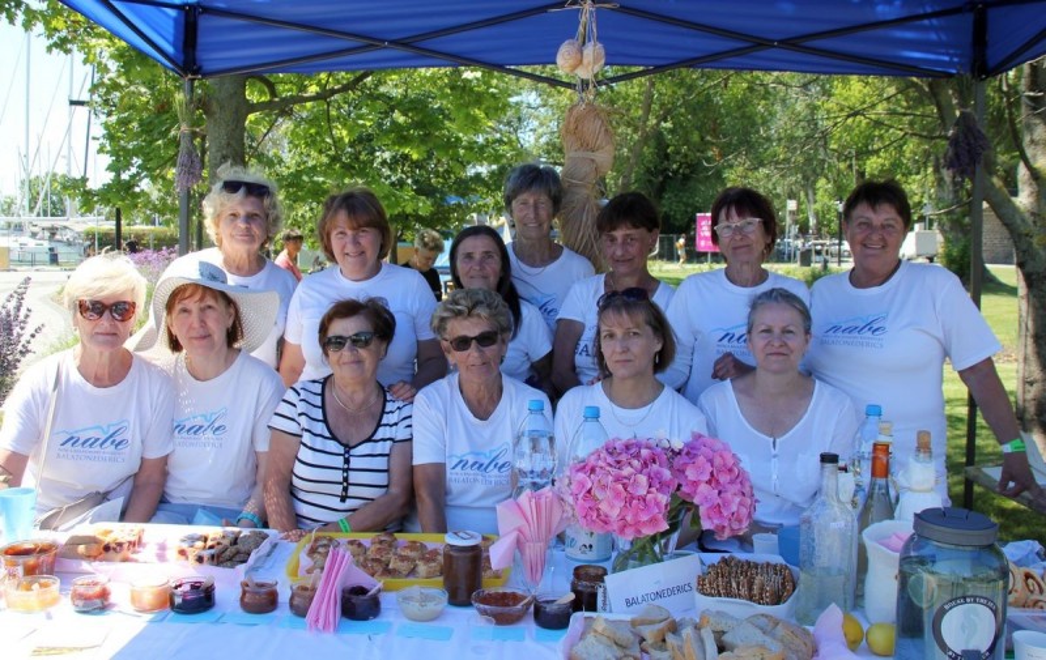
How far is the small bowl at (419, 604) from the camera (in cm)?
195.9
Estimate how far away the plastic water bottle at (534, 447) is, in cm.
236.3
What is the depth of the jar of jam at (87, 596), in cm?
198.8
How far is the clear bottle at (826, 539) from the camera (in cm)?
193.9
